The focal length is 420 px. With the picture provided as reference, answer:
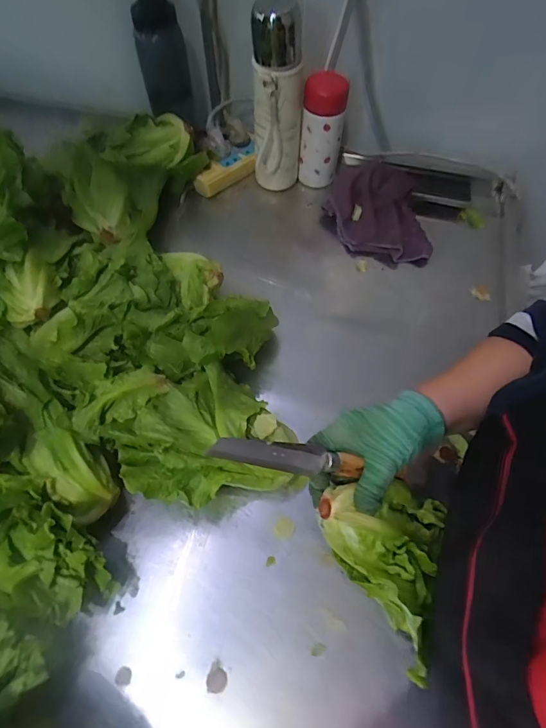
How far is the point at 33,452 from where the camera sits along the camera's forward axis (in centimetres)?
41.7

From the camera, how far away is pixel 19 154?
1.646ft

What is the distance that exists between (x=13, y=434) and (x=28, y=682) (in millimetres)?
211

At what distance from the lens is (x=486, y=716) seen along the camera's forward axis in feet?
0.751

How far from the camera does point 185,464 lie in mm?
404

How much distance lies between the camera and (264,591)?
0.421m

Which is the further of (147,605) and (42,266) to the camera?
(42,266)

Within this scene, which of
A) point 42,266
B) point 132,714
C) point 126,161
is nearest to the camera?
point 132,714

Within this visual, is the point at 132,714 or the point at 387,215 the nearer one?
the point at 132,714

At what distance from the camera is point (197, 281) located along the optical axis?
55.2 centimetres

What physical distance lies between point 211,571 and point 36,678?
0.164 metres

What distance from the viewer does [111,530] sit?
18.03 inches

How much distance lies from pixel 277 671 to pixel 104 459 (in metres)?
0.264

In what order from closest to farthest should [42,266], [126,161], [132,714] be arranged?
[132,714]
[42,266]
[126,161]

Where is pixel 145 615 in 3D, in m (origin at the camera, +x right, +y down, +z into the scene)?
(-0.127, 0.250, 0.413)

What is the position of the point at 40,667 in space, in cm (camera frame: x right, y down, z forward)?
(-18.4, 23.9, 32.9)

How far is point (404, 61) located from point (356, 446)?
1.165 ft

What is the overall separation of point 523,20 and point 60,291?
551 mm

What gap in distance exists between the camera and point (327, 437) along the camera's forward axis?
37.5 cm

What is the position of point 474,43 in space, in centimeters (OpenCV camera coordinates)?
(17.9, -28.5, 37.1)

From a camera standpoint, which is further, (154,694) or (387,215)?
(387,215)

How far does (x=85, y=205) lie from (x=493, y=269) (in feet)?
2.078

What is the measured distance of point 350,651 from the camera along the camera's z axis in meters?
0.393
